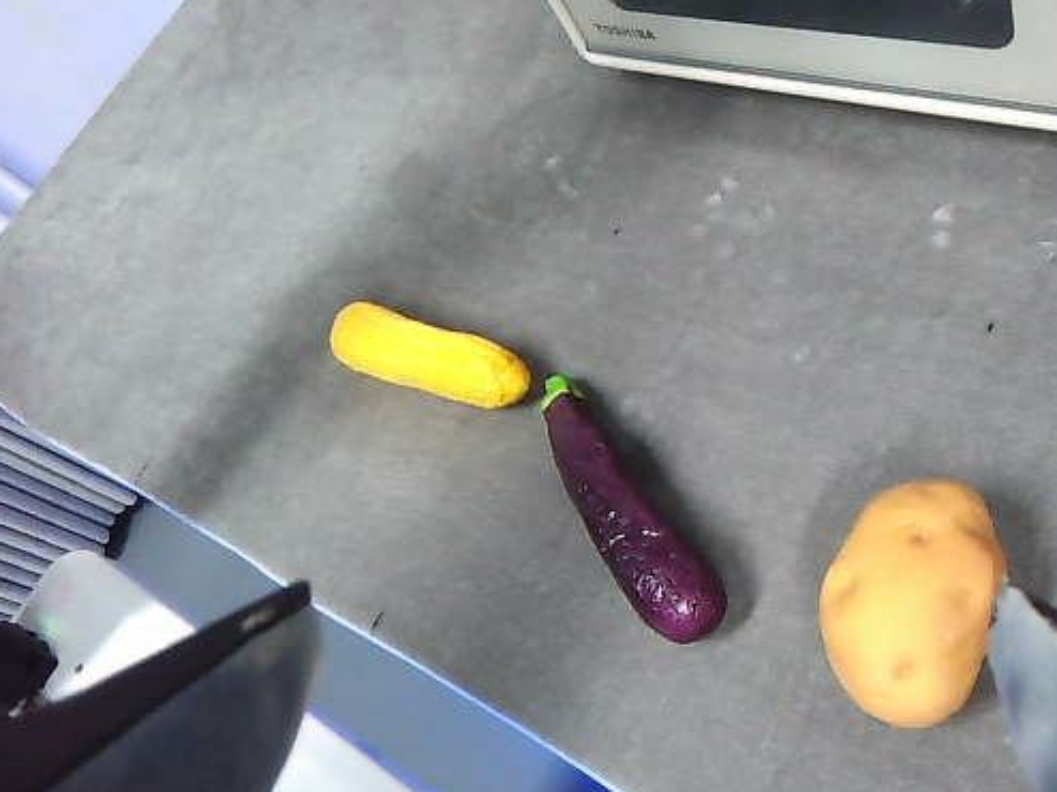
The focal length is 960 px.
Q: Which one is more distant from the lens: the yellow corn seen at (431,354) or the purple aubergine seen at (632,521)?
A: yellow corn
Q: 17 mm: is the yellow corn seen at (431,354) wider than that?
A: yes
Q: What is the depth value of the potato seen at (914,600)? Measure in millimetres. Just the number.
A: 343
